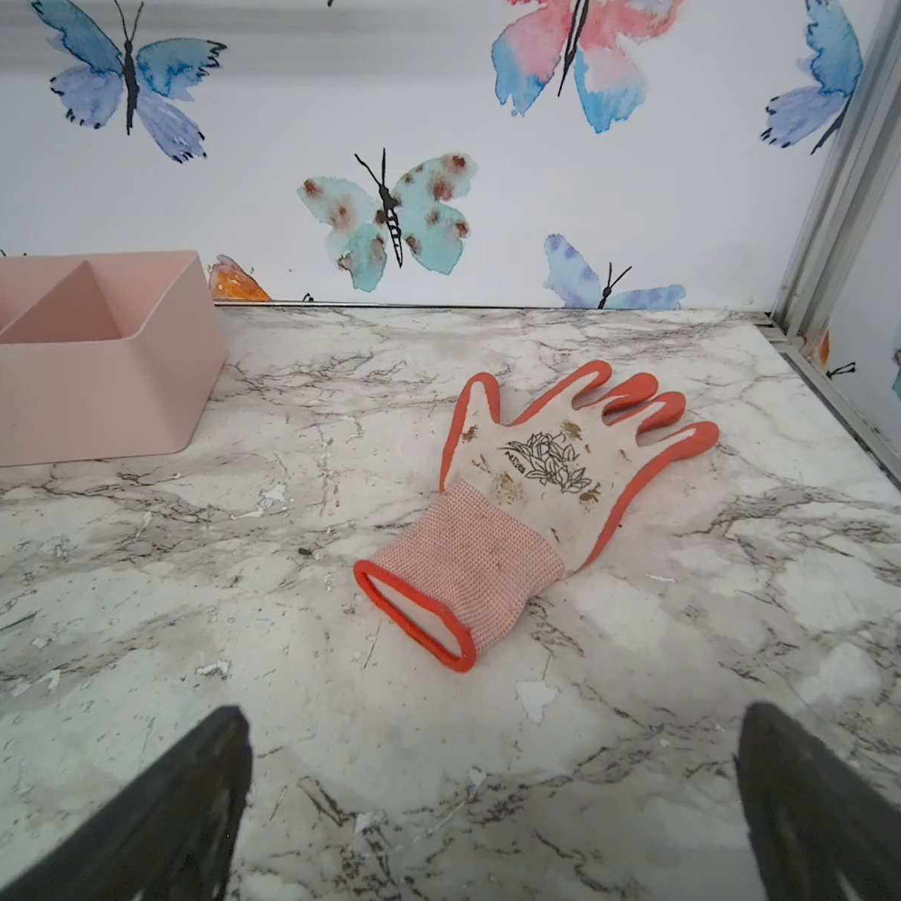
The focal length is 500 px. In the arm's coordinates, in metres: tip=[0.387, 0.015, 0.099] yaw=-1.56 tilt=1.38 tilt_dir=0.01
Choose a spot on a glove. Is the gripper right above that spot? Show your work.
Glove: at (536, 483)
Where the gripper would land: (472, 889)
Error right in the picture ≈ 0.029 m
Error up in the picture ≈ 0.151 m
Picture right, in the arm's axes = (cos(yaw), sin(yaw)) = (cos(-1.56), sin(-1.56)) = (0.011, -1.000)
Picture up, in the arm's axes = (-sin(yaw), cos(yaw)) = (1.000, 0.011)
Move = error right × picture right + error up × picture up = 0.029 × (0.011, -1.000) + 0.151 × (1.000, 0.011) = (0.151, -0.027) m
New position = tip + move = (0.387, 0.015) + (0.151, -0.027) = (0.538, -0.012) m
Length of the move = √(0.151² + (-0.027)²) = 0.153 m
Lined up (within 0.02 m)? 0.153 ≥ 0.02, so no
